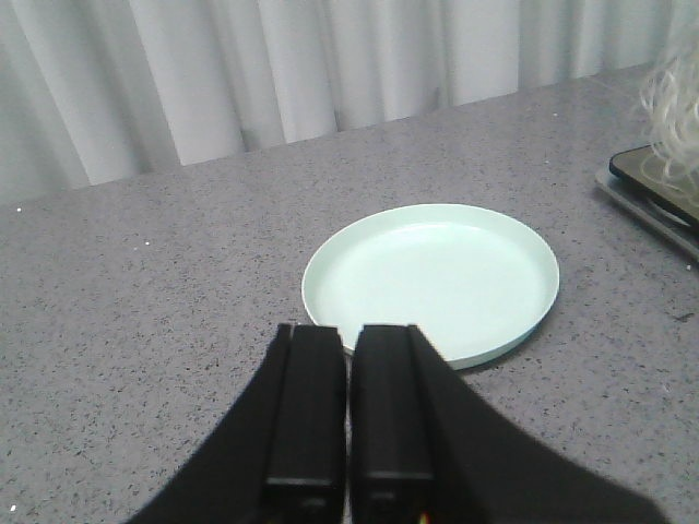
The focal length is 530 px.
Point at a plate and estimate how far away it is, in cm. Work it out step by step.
Location: (462, 272)
Opposite edges: (308, 263), (553, 301)
Span in the image = √((553 − 308)² + (301 − 263)²) = 248 px
Real span ≈ 18.1 cm
Depth = focal length × real span ÷ span in the image = 530 × 18.1 ÷ 248 = 38.7 cm
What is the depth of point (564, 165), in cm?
53.0
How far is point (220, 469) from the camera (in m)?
0.069
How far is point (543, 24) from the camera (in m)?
0.699
